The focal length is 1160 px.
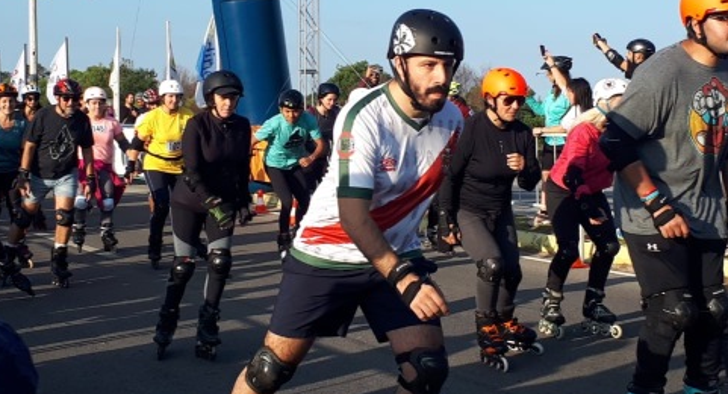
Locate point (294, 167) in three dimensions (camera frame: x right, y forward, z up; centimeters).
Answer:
(-76, 1255, 32)

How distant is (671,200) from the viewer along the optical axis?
5.28 metres

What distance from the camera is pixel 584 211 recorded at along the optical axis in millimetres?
8647

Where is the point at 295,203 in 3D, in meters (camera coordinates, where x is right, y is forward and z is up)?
(-0.75, 12.78, -0.07)

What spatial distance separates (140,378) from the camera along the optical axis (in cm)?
724

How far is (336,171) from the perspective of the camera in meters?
4.51

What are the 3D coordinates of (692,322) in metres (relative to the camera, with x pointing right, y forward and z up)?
(1.47, 5.22, -0.56)

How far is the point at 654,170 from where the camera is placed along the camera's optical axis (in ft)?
17.4

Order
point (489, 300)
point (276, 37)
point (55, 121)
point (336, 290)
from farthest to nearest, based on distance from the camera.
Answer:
point (276, 37) > point (55, 121) > point (489, 300) > point (336, 290)

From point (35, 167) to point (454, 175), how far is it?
5.42m

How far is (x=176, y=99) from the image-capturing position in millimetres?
12689

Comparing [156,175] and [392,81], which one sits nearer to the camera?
[392,81]

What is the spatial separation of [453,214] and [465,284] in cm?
382

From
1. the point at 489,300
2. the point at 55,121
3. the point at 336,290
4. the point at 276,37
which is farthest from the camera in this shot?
the point at 276,37

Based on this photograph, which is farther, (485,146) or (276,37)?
(276,37)

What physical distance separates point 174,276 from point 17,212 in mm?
4352

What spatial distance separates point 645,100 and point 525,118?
22887mm

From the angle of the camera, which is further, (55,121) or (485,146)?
(55,121)

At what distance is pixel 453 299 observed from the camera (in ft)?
34.0

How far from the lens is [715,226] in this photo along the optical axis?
209 inches

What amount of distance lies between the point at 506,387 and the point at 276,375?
8.91ft

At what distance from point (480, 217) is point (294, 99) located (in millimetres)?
5118

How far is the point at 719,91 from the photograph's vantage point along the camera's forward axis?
5.29 meters
